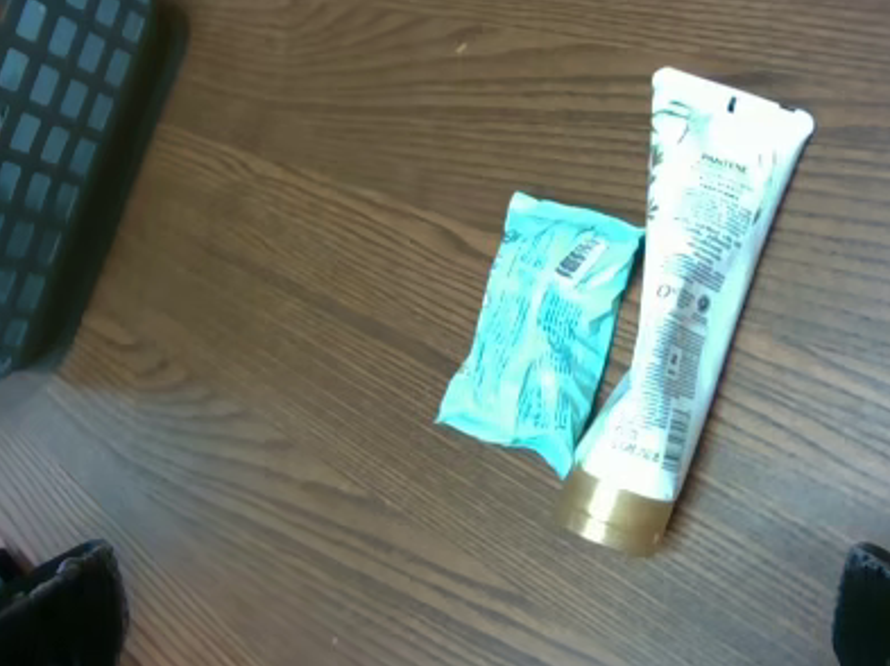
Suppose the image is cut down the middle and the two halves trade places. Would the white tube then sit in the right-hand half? No
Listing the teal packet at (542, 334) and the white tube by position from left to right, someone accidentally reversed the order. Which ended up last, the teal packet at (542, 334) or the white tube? The teal packet
